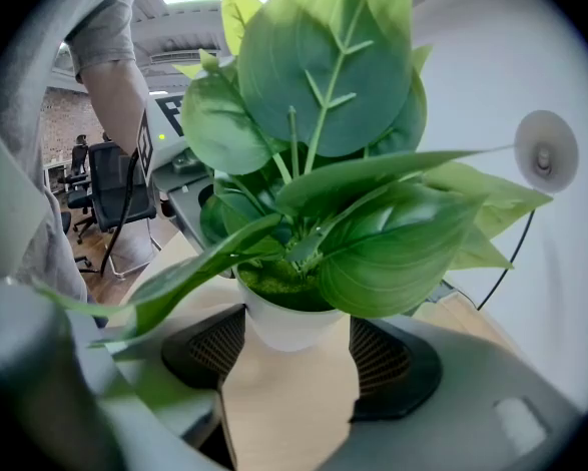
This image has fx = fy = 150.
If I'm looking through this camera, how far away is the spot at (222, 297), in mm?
206 mm
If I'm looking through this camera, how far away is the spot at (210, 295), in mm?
203 mm
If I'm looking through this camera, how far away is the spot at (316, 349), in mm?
170 mm
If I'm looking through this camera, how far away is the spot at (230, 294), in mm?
214 mm
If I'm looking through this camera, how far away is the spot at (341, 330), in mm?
193 mm
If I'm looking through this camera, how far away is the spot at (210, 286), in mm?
215 mm
